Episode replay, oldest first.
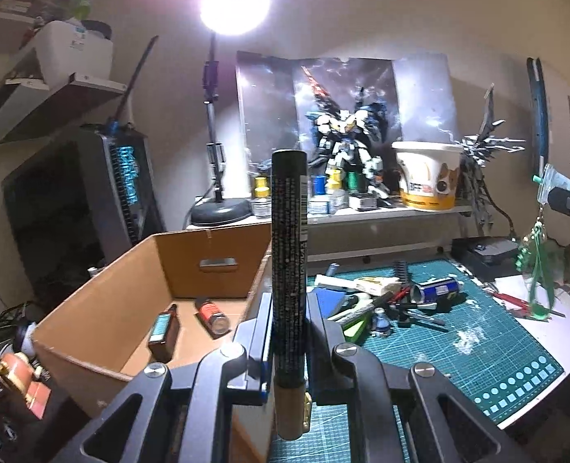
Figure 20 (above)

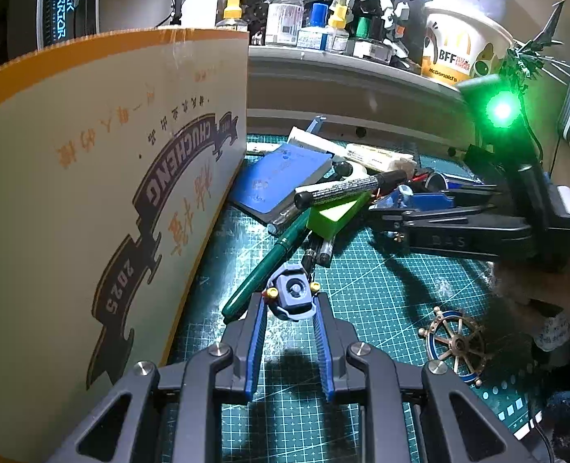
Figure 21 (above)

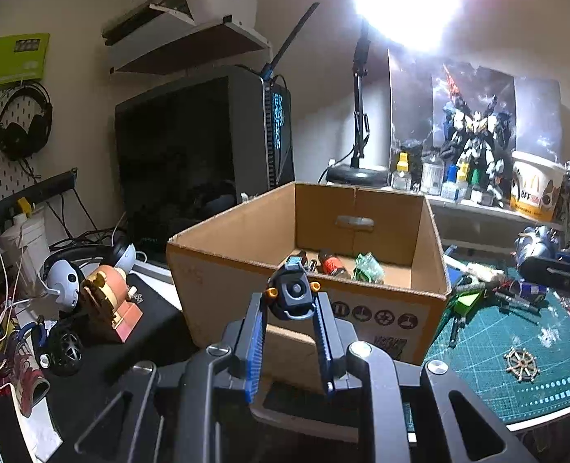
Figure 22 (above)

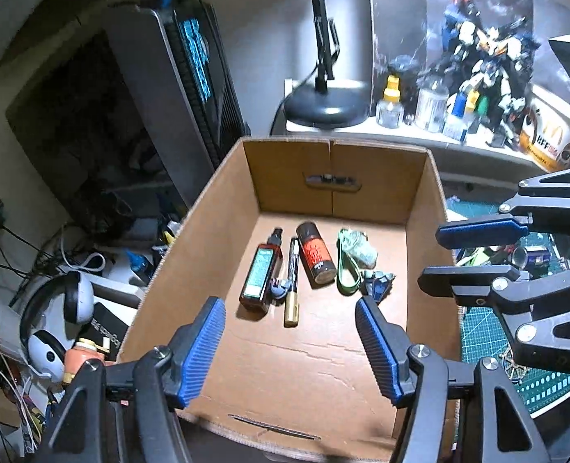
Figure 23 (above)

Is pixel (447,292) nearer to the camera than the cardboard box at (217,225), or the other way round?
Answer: pixel (447,292)
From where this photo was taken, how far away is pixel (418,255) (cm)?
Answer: 30.3
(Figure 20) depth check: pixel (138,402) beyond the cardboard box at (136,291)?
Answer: no
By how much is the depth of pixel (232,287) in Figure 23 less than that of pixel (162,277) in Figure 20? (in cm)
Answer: 11.0
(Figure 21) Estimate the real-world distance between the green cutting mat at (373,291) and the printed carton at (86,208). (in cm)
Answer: 18.7
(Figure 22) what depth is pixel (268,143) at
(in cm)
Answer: 49.3
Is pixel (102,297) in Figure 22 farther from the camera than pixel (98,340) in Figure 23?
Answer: no
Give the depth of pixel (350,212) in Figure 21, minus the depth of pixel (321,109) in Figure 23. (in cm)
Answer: -15.5
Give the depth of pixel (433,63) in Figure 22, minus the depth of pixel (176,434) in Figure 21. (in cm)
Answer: 44.9
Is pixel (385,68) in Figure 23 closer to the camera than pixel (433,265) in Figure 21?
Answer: no
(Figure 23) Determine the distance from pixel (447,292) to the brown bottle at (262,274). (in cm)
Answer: 25.6
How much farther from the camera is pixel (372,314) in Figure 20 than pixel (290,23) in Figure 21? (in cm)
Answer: 11.2
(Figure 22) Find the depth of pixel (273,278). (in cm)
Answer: 11.6
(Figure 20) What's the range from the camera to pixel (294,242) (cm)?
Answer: 8.9
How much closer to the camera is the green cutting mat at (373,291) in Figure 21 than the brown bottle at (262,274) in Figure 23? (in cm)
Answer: 15.2
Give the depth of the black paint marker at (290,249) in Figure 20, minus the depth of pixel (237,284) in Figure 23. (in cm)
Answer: -28.3
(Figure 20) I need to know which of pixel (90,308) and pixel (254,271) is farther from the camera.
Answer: pixel (254,271)
